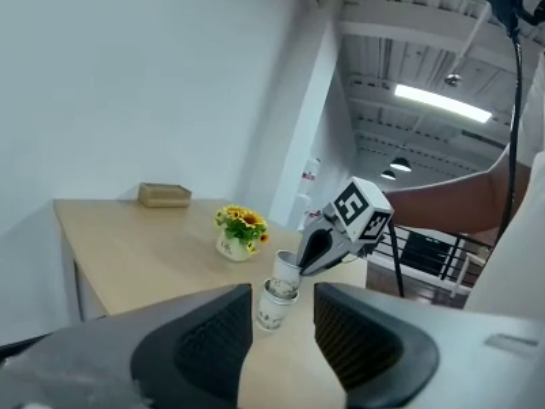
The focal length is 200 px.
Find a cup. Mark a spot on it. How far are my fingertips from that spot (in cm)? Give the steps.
Where the fingertips would meet: pixel (289, 274), depth ≈ 11.0 cm
Cup: pixel (287, 273), depth ≈ 36.1 cm
Forward = object depth - fingertip depth = 36.1 - 11.0 = 25.1 cm
Right of the fingertips ≈ 1.4 cm
Down from the fingertips ≈ 12.0 cm
Total distance = sqrt(forward^2 + right^2 + down^2) = sqrt(25.1^2 + 1.4^2 + 12.0^2) = 27.9 cm
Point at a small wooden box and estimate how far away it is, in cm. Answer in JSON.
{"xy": [151, 193], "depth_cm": 80.3}
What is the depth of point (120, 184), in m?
0.754
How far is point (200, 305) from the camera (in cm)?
8.2
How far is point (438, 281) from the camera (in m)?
2.896
